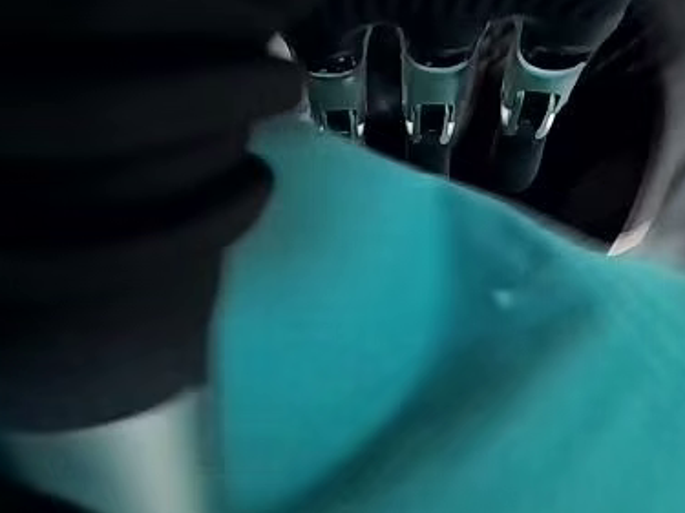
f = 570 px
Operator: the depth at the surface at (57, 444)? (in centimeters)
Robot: approx. 7.3 cm
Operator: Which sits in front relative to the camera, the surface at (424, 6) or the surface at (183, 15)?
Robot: the surface at (183, 15)
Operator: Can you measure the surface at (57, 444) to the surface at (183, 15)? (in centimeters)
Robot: approx. 5.3 cm
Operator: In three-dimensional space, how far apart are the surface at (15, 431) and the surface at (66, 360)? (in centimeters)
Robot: approx. 1.5 cm
